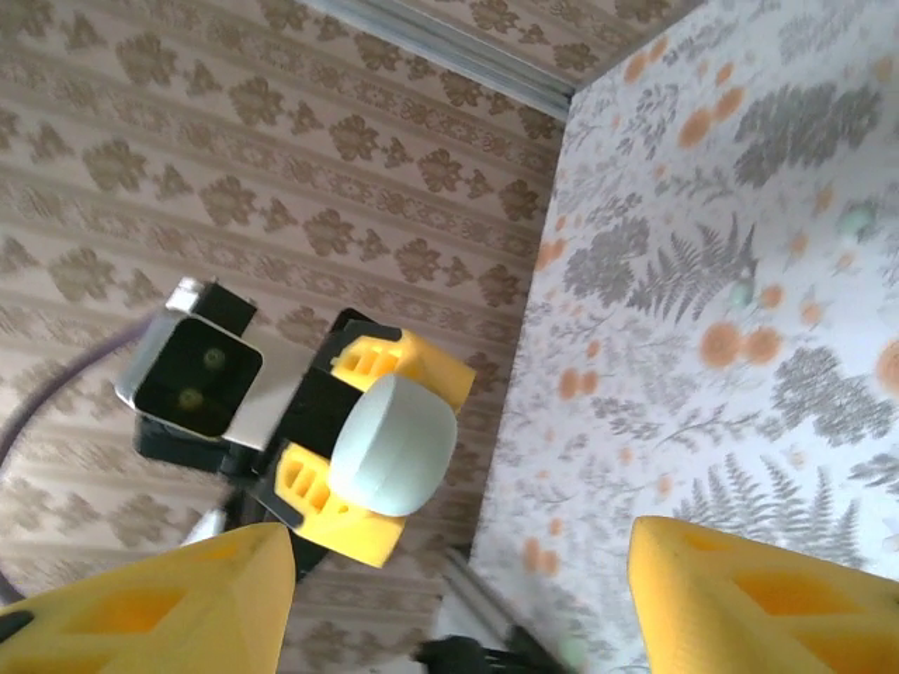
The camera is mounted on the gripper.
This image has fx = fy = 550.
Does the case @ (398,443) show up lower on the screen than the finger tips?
No.
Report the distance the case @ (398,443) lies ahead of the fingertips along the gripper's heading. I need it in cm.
Approx. 5.3 centimeters.
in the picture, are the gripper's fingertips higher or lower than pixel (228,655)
Higher.
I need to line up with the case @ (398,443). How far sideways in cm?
1.6 centimeters to the left.
